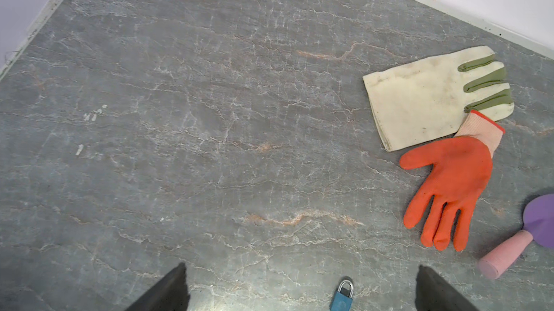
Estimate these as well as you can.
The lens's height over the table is 37 cm.
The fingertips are 27 cm off the table.
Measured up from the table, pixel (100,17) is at 0 cm.
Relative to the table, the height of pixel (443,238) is 2 cm.
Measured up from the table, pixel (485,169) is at 2 cm.
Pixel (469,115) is 2 cm above the table.
